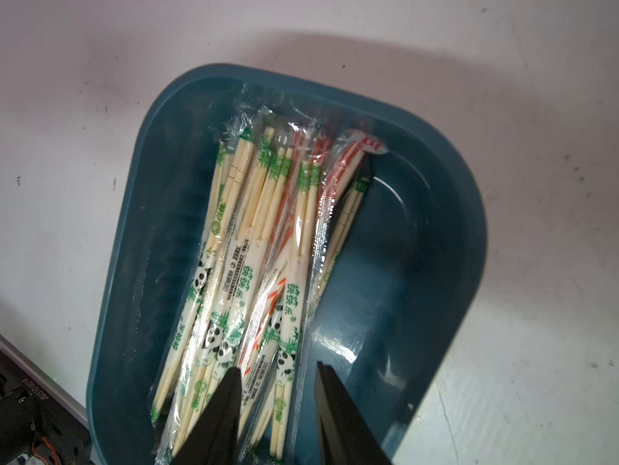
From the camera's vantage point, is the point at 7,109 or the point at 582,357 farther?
the point at 7,109

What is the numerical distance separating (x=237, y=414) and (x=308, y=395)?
0.353 ft

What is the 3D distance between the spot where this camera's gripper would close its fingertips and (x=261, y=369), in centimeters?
8.1

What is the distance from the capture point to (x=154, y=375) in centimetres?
19.2

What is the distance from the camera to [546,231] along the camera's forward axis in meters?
0.14

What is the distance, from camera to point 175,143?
0.14 metres

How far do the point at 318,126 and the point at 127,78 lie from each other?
0.19m

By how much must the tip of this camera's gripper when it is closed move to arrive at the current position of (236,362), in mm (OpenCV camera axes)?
(-37, 26, 65)

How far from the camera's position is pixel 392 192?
0.515ft

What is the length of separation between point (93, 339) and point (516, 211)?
1.170 ft

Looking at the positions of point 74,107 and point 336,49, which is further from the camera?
point 74,107

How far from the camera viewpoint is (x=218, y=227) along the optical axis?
6.21 inches

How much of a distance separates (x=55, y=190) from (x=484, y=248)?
1.178 feet

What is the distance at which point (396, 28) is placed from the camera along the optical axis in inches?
6.06

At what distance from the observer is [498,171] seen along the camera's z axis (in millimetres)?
144

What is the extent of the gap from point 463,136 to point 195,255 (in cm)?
18.9

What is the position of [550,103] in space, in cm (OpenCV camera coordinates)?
(11.5, -5.8, 13.8)

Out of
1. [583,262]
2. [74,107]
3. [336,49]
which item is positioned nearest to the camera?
[583,262]

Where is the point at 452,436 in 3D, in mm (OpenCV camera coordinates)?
(80, 108, 157)

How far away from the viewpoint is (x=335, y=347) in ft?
0.57

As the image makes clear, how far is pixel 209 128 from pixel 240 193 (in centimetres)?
4.2

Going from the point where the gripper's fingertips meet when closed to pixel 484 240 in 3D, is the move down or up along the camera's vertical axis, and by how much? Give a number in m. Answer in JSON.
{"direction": "up", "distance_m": 0.048}

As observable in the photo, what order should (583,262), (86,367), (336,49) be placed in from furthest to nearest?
(86,367), (336,49), (583,262)

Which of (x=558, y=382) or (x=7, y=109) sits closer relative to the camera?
(x=558, y=382)

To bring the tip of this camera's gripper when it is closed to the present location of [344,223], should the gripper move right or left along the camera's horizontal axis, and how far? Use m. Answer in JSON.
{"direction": "right", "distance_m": 0.029}

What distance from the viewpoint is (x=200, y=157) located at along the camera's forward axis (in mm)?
165

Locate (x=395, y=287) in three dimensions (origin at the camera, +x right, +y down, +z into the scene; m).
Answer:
(0.050, 0.030, 0.160)
